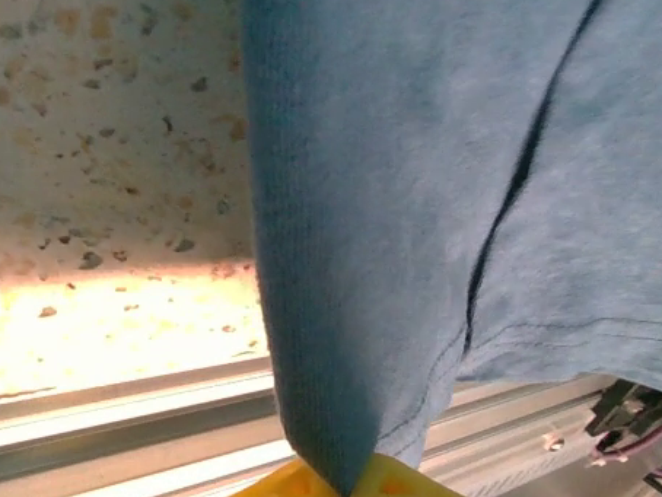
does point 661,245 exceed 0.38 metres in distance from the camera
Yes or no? no
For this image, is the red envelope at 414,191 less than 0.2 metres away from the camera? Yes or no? not in view
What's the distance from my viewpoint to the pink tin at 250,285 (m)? no pink tin in view
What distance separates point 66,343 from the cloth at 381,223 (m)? 0.06
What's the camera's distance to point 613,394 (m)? 0.32
